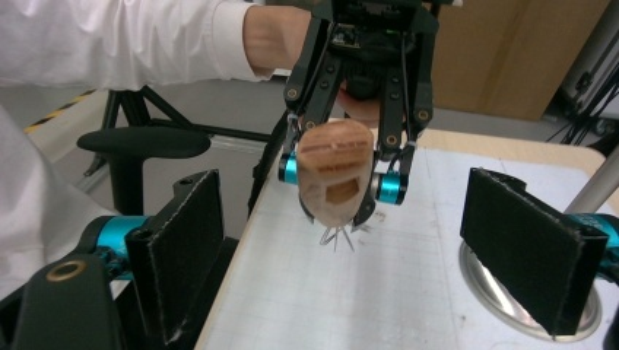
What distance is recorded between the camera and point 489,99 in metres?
1.900

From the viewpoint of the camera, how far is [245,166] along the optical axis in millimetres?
1459

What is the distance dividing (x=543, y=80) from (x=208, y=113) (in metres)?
1.924

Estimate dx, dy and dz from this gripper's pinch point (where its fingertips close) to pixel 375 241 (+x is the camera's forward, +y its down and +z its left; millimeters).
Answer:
(294, 79, -76)

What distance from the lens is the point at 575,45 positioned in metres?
1.660

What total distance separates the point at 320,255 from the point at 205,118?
1561 millimetres

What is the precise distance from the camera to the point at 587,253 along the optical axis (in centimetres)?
6.0

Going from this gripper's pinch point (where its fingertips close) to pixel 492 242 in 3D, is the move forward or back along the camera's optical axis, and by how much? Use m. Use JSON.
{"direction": "back", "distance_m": 0.026}

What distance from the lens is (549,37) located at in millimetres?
1650

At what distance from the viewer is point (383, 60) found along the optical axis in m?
0.180

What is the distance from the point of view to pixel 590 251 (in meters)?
0.060

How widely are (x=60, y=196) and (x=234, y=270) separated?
0.259m

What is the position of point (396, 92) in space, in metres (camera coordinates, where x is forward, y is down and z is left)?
(0.171, -0.044, -0.047)

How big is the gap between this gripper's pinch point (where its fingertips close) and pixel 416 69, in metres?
0.104

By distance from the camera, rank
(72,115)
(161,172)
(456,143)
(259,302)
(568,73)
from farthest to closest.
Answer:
(568,73), (72,115), (161,172), (456,143), (259,302)

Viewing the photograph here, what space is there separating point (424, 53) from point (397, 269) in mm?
273

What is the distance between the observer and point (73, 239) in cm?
41.3

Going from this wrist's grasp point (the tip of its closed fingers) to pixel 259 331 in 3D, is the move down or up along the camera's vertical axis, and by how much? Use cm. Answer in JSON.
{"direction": "down", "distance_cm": 15.2}

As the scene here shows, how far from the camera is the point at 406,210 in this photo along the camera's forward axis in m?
0.448

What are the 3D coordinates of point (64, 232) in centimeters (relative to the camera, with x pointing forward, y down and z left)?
(40.9, 7.6, 31.8)

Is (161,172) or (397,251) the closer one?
(397,251)

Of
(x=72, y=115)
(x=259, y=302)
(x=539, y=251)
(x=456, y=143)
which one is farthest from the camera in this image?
(x=72, y=115)

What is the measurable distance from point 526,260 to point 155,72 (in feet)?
1.347

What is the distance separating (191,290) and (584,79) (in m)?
2.389

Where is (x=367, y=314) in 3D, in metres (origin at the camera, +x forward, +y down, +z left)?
(0.334, 0.148, -0.061)

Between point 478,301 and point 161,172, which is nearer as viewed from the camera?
point 478,301

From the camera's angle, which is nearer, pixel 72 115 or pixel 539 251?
pixel 539 251
